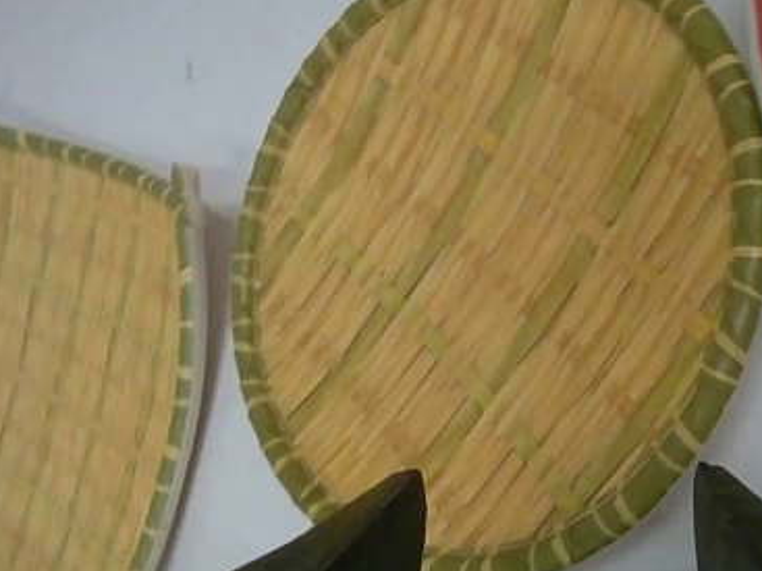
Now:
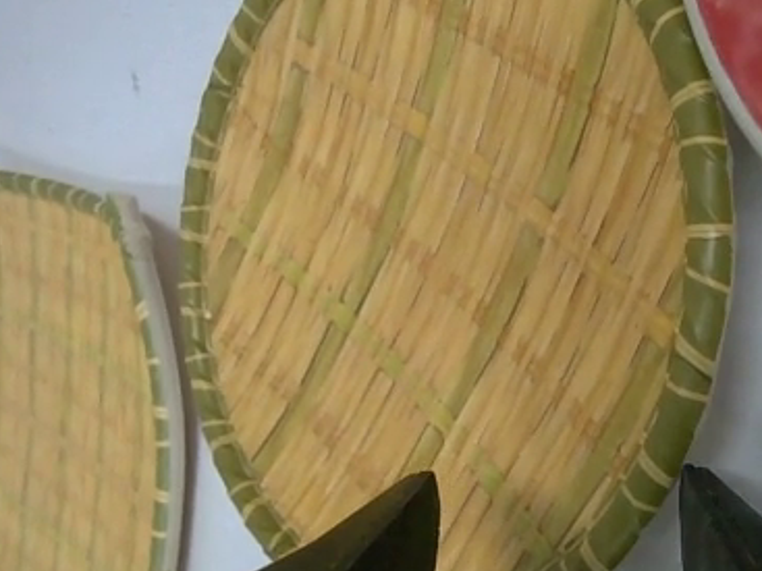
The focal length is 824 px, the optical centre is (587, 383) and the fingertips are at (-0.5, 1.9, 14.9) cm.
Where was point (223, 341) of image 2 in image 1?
[269, 310]
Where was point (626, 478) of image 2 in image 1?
[659, 445]
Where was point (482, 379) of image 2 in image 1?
[525, 362]
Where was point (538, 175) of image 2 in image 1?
[598, 196]
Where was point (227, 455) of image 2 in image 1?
[263, 413]
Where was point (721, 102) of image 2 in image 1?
out of view
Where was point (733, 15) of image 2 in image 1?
out of view
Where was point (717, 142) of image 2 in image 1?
out of view
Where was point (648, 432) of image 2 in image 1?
[683, 409]
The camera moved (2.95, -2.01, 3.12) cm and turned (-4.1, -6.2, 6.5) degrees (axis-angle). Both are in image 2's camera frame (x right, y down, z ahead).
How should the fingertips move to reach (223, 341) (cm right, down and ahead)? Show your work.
Match in image 1: (269, 310)
Lens distortion: small
Without the rotation = (269, 310) rotated by (4.1, 6.2, -6.5) degrees = (356, 284)
Shift in x = 356 - 223 = 133 px
Pixels from centre = 356 - 587 = -231 px
Depth = (focal length * move right - pixels from centre * move ahead) / shift = (824 * 2.95 - (-231) * 3.12) / 133 = (2430.8 - (-720.72)) / 133 = 3151.52 / 133 = 23.7 cm
Right of the camera = (x - centre x) * depth / focal length = (223 - 587) * 23.7 / 824 = -10.5 cm
Down from the camera = (y - centre y) * depth / focal length = (341 - 383) * 23.7 / 824 = -1.2 cm
Offset = (right, down, depth) - fingertips = (-10.5, -1.2, 23.7) - (-0.5, 1.9, 14.9) = (-10.0, -3.1, 8.8) cm
Would the fingertips close on that exact spot? no
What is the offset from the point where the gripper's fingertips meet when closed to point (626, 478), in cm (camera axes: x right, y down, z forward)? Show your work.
Match in image 1: (659, 445)
Lens distortion: small
Without the rotation = (659, 445) rotated by (4.1, 6.2, -6.5) degrees = (753, 373)
Shift in x = 753 - 626 = 127 px
Pixels from centre = 753 - 587 = 166 px
Depth = (focal length * move right - pixels from centre * move ahead) / shift = (824 * 2.95 - 166 * 3.12) / 127 = (2430.8 - 517.92) / 127 = 1912.88 / 127 = 15.1 cm
Right of the camera = (x - centre x) * depth / focal length = (626 - 587) * 15.1 / 824 = 0.7 cm
Down from the camera = (y - centre y) * depth / focal length = (478 - 383) * 15.1 / 824 = 1.7 cm
Offset = (right, down, depth) - fingertips = (0.7, 1.7, 15.1) - (-0.5, 1.9, 14.9) = (1.2, -0.2, 0.2) cm
Would the fingertips close on that exact spot? yes
